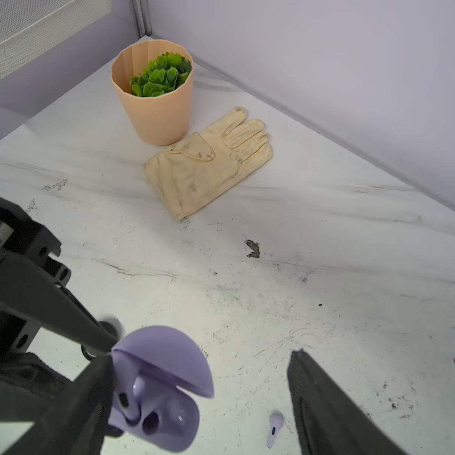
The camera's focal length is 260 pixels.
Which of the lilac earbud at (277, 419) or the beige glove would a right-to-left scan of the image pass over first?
The lilac earbud.
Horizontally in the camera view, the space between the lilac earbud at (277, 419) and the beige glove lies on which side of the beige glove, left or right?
Right.
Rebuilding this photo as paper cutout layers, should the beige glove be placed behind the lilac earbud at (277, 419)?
Yes.
